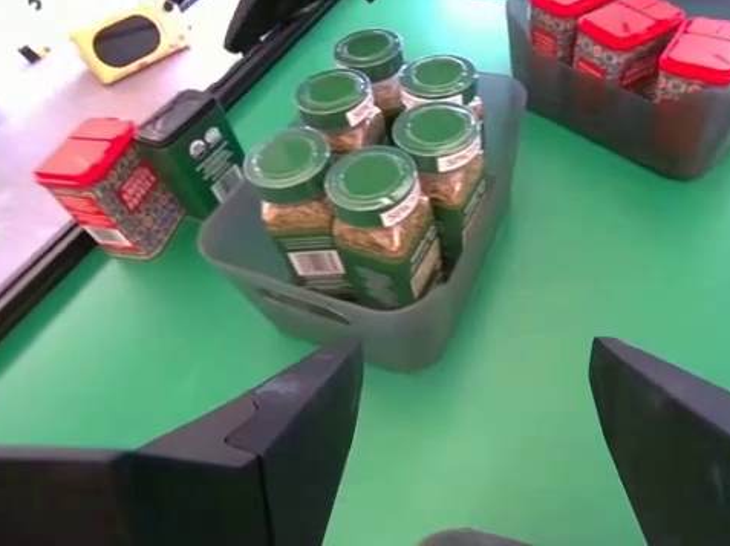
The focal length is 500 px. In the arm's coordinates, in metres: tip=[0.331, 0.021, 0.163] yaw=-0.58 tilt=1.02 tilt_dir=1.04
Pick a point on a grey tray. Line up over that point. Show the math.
Grey tray: at (403, 334)
Going straight down, the gripper lands at: (477, 530)
Gap right in the picture ≈ -0.032 m
Gap up in the picture ≈ 0.078 m
Picture right, in the arm's axes = (cos(yaw), sin(yaw)) = (cos(-0.58), sin(-0.58)) = (0.836, -0.548)
Picture up, in the arm's axes = (-sin(yaw), cos(yaw)) = (0.548, 0.836)
Move = gap right · picture right + gap up · picture up = -0.032 · (0.836, -0.548) + 0.078 · (0.548, 0.836) = (0.016, 0.083) m
New position = tip + move = (0.331, 0.021) + (0.016, 0.083) = (0.347, 0.104) m
Distance to move = √(0.016² + 0.083²) = 0.085 m
Lined up already (within 0.02 m)? 0.085 ≥ 0.02, so no
